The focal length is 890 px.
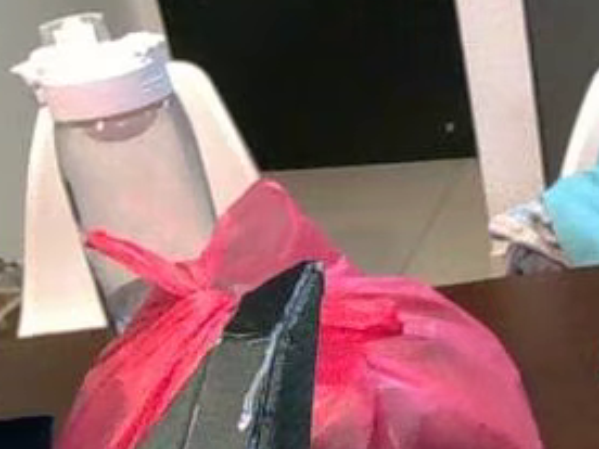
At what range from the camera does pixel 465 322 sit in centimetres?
46.8

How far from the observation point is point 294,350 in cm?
9.5

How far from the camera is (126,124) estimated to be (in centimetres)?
48.0

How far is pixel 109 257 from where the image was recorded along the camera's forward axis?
451 mm

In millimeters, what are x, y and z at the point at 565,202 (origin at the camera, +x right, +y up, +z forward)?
(254, 20, 823)

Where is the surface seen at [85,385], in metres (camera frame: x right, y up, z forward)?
(-0.104, -0.078, 0.466)

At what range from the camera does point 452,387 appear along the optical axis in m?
0.418

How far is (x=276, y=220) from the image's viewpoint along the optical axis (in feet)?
1.482

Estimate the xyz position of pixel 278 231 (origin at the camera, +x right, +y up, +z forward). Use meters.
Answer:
(-0.009, -0.003, 0.450)

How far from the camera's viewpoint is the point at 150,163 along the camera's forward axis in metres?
0.486

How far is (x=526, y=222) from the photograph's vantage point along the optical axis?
2.811ft

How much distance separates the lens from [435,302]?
471 millimetres
